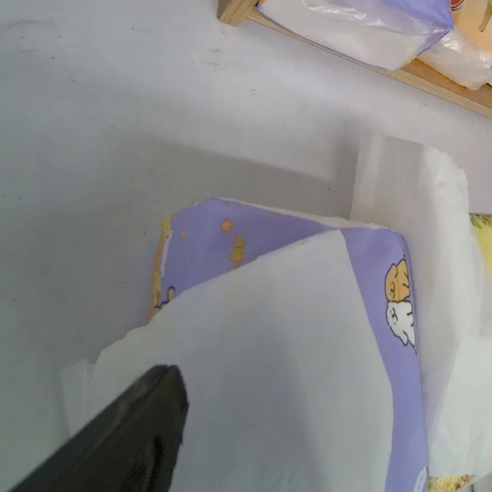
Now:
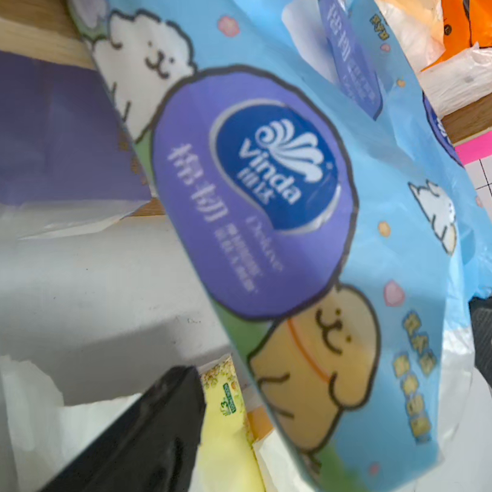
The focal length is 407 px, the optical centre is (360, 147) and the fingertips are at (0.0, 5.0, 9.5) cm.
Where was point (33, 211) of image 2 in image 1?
[381, 6]
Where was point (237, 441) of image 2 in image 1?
out of view
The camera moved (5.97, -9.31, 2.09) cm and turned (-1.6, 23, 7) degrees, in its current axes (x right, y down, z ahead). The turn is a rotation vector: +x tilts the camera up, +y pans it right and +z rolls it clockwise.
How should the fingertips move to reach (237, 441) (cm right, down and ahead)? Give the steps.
Same point in image 1: out of view, so can't triangulate
Depth by eye ~ 22.2 cm
Right of the camera ~ -6.7 cm
Down from the camera ~ 15.0 cm
From the fingertips = (right, down, depth) - fingertips = (-6.7, 15.0, 22.2) - (0.0, 5.0, 9.5) = (-6.7, 10.0, 12.7) cm
Between the fingers? no
